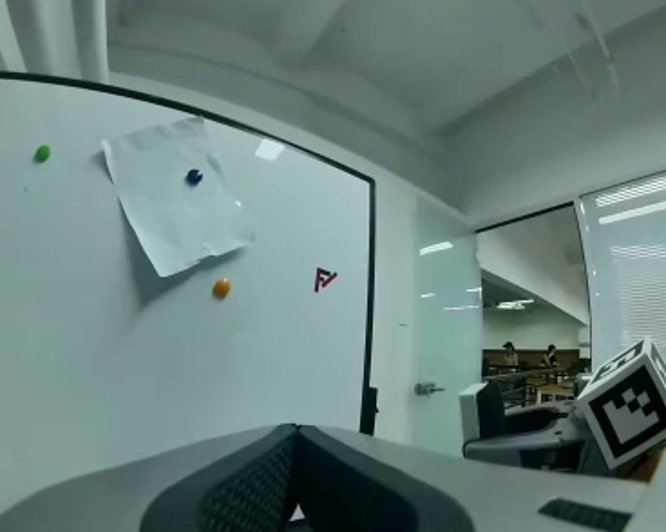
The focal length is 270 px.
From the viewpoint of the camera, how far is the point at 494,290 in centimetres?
360.6

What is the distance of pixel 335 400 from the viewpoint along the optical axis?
58.0 centimetres

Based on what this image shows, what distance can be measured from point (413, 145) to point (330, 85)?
1010mm

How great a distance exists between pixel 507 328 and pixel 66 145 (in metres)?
4.796

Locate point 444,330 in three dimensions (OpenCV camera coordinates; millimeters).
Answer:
(869, 484, 2034)

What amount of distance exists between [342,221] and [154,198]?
0.436 meters

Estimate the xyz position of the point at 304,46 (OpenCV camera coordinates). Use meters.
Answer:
(-0.168, -1.666, 1.788)

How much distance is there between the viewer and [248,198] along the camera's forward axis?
0.559 metres

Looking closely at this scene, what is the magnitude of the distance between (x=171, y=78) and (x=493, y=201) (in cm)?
282.5

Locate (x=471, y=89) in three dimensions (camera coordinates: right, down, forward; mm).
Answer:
(1343, -1694, 2316)

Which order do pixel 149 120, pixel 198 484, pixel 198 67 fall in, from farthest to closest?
pixel 198 67 > pixel 149 120 > pixel 198 484

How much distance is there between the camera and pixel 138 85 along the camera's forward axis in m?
1.250

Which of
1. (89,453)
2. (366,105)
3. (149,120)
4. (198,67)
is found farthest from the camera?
(366,105)

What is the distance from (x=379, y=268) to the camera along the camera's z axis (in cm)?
177.6

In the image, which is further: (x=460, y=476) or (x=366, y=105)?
(x=366, y=105)

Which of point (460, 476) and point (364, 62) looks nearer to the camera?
point (460, 476)

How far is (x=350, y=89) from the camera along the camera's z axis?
2.250 meters

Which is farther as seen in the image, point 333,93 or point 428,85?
point 428,85

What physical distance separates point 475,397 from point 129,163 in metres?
0.640

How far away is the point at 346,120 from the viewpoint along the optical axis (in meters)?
2.182

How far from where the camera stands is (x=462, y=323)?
218.8 centimetres

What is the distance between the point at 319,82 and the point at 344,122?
396 mm

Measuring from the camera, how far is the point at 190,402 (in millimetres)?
409
